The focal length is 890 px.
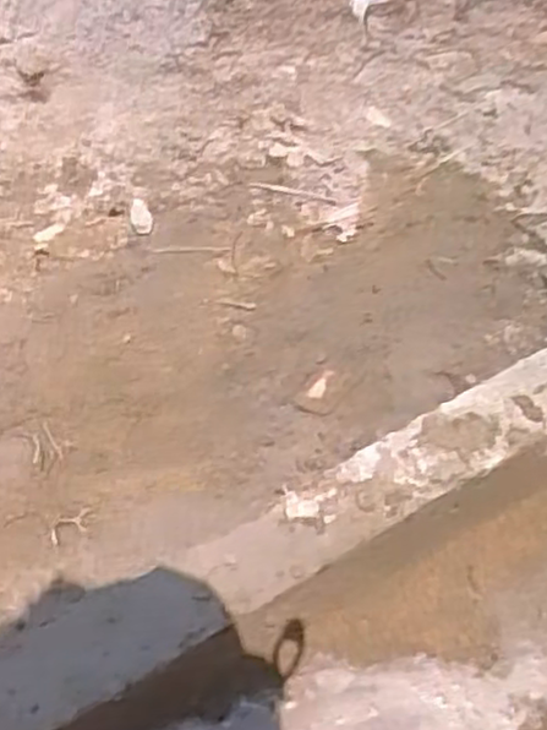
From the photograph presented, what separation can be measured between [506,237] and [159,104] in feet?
1.662

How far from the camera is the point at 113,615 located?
63.7 centimetres

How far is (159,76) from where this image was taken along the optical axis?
1265 mm

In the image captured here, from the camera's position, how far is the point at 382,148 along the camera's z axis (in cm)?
115.4

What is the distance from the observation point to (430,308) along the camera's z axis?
0.989 m

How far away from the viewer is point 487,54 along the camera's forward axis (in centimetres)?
129.5

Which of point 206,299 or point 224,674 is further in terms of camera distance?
point 206,299

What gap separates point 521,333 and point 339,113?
42.3 cm

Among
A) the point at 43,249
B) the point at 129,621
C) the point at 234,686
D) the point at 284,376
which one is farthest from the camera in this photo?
the point at 43,249

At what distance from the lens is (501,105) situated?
3.996ft

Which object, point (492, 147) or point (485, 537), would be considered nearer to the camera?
point (485, 537)

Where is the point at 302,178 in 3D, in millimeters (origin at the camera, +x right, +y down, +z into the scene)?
(36, -233, 1125)

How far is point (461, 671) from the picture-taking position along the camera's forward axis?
28.70 inches

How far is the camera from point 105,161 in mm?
1146

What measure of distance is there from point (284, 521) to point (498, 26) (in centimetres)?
96.0

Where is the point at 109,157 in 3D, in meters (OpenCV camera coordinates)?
(-0.213, -0.269, 1.153)

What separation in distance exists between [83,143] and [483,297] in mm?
548

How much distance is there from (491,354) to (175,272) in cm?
36.2

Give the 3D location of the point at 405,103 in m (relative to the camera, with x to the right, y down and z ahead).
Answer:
(0.178, -0.354, 1.227)

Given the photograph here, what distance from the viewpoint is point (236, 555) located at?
2.164ft

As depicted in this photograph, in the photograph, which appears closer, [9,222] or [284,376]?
[284,376]

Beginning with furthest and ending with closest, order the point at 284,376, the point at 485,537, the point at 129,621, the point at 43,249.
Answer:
1. the point at 43,249
2. the point at 284,376
3. the point at 485,537
4. the point at 129,621

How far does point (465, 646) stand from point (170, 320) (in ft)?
1.496
